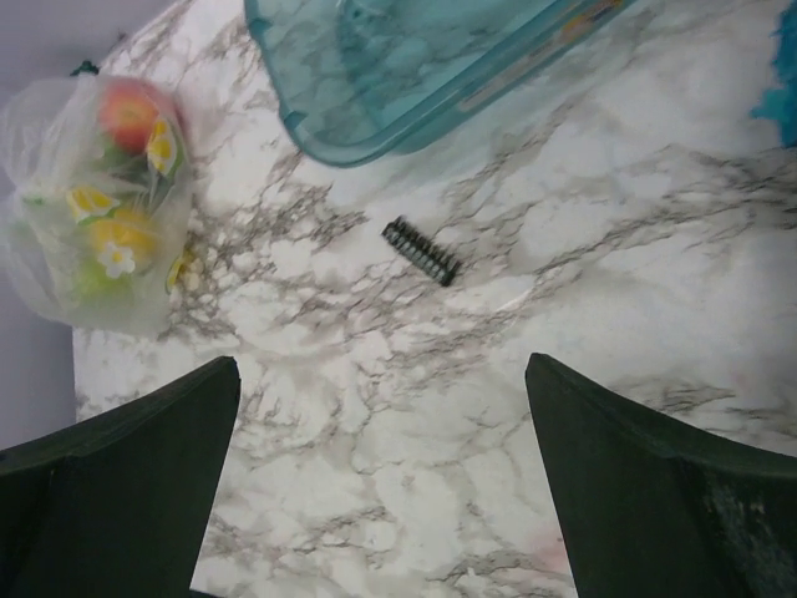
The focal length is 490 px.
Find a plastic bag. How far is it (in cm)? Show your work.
Pixel: (92, 146)
Edges: (96, 76), (96, 327)
Size in pixels = 327 - 76 = 251 px
Physical size ≈ 26.9 cm
Distance from the camera = focal length · physical size / size in pixels = 490 · 26.9 / 251 = 52.5 cm
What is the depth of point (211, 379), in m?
0.126
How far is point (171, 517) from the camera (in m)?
0.104
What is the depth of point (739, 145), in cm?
30.1
